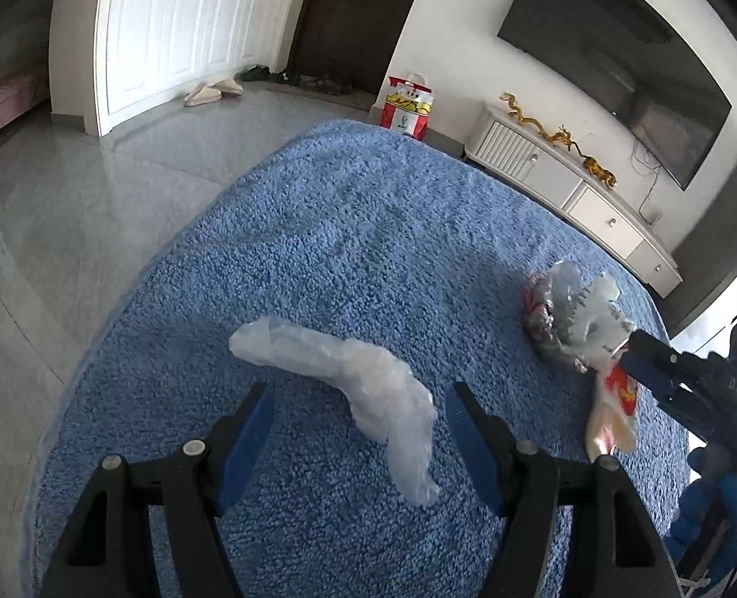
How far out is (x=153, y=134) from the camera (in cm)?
105.5

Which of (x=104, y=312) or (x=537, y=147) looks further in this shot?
(x=537, y=147)

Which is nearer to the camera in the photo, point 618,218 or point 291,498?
point 291,498

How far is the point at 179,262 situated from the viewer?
0.158 meters

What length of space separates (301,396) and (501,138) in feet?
5.225

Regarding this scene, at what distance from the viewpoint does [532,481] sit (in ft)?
0.192

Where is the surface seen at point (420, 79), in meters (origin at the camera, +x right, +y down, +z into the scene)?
(0.310, -1.277, 1.427)

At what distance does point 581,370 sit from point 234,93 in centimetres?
208.3

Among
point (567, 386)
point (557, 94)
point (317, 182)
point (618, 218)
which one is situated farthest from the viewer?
point (618, 218)

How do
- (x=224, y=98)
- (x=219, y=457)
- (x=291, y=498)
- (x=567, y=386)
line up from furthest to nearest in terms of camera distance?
(x=224, y=98)
(x=567, y=386)
(x=291, y=498)
(x=219, y=457)

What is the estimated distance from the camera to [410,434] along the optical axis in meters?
0.112

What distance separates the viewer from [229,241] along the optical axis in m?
0.180

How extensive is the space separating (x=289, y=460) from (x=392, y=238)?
6.56 inches

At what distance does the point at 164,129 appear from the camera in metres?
1.094

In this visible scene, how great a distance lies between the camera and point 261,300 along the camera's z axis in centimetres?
16.1

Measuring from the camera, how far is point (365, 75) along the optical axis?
192.9cm

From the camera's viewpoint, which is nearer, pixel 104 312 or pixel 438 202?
pixel 438 202

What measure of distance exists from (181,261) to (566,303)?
281 millimetres

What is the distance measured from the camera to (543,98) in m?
1.220

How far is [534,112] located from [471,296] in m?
1.739

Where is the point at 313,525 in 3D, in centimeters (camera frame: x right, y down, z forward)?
(-2.2, 9.5, 10.2)

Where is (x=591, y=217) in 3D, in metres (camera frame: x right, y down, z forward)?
(1.280, -0.472, 1.375)

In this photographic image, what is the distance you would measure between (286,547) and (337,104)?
2.120 metres
